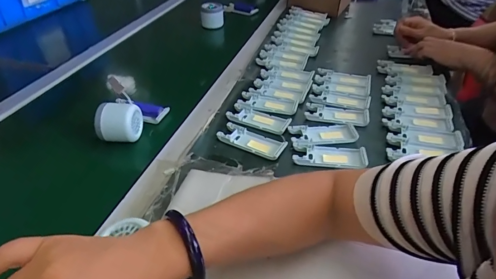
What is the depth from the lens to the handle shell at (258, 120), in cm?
57.0
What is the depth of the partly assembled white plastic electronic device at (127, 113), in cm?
53.3
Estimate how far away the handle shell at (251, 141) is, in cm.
52.6
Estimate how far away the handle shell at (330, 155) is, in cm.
50.0
